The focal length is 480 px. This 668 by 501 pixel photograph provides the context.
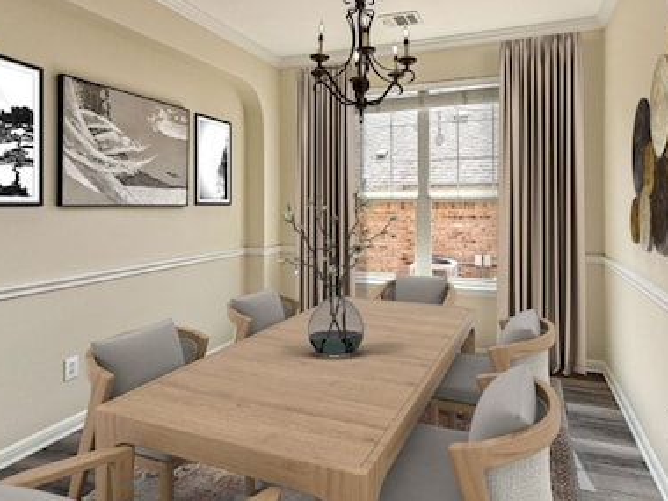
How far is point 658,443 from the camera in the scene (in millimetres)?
2281

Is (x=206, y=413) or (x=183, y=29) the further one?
(x=183, y=29)

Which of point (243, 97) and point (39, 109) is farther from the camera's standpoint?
point (243, 97)

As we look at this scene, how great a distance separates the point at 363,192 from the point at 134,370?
297cm

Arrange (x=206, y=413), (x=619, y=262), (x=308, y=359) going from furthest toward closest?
(x=619, y=262) → (x=308, y=359) → (x=206, y=413)

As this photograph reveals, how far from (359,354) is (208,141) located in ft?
8.67

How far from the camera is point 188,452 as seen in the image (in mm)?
1437

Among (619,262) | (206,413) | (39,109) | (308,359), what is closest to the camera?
(206,413)

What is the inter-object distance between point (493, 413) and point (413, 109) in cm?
345

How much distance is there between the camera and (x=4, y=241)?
2.58 meters

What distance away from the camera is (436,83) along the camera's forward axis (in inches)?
159

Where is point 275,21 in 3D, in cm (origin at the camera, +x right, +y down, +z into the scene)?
(-45, -179, 365)

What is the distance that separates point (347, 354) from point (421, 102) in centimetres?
291

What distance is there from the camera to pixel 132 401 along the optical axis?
64.5 inches

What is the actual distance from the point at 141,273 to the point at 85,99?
1.19 metres

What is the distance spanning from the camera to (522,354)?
187 cm

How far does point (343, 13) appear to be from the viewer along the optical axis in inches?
134

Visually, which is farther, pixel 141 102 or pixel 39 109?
pixel 141 102

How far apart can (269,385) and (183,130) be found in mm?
2589

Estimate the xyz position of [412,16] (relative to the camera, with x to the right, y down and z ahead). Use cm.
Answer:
(59, -175, 342)

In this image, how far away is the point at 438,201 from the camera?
4290 mm

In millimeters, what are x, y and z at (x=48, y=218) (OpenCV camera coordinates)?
(-1569, -192, 2799)

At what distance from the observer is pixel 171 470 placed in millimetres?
1863
